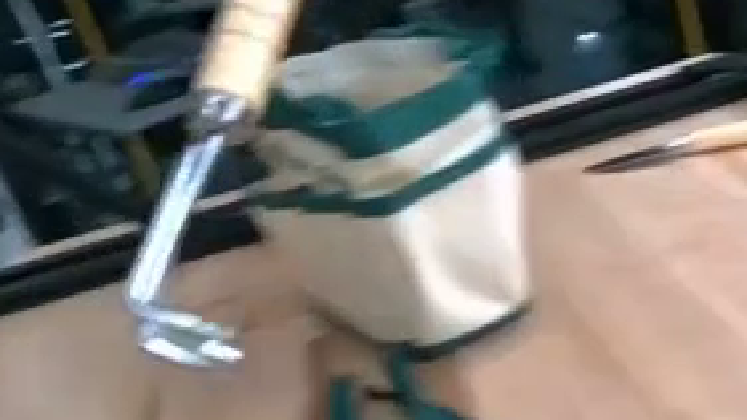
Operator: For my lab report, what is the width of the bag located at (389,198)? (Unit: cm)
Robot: 15.5 cm
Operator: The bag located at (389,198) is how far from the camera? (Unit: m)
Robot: 0.418 m
